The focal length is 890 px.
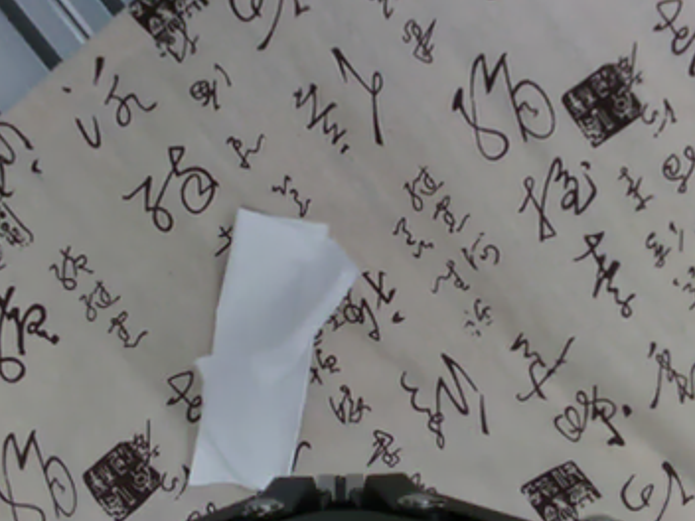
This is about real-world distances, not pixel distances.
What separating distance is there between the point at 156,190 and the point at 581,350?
221 millimetres

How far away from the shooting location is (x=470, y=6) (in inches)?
16.67

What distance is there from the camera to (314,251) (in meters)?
0.43

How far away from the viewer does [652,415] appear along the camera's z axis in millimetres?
443

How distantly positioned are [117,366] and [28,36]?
16.3cm

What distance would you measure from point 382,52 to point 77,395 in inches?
8.73

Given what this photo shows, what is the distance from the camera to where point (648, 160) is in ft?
1.42

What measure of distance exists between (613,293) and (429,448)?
11.9cm

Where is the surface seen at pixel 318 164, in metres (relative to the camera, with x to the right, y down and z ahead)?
(-0.014, -0.046, 0.429)

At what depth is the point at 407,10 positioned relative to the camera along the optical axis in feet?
1.39

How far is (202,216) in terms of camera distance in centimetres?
43.1

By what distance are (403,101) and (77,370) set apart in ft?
0.67

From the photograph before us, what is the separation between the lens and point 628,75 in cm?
42.9

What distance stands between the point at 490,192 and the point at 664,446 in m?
0.15

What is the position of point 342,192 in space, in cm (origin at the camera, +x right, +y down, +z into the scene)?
(-0.2, -3.3, 43.0)

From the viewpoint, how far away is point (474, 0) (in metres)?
0.42

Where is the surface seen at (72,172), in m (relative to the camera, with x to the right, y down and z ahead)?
(-0.131, -0.042, 0.426)

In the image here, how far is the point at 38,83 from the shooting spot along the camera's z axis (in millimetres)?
422
